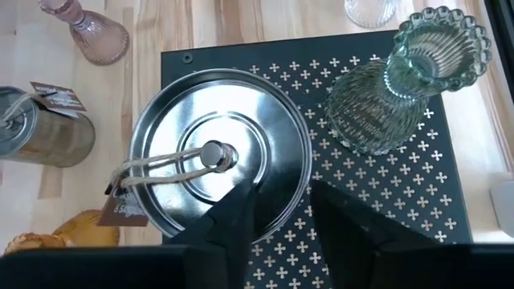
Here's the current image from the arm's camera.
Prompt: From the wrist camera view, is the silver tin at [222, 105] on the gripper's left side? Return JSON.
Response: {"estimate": true}

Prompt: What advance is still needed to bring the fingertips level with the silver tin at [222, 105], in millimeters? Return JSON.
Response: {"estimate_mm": 13}

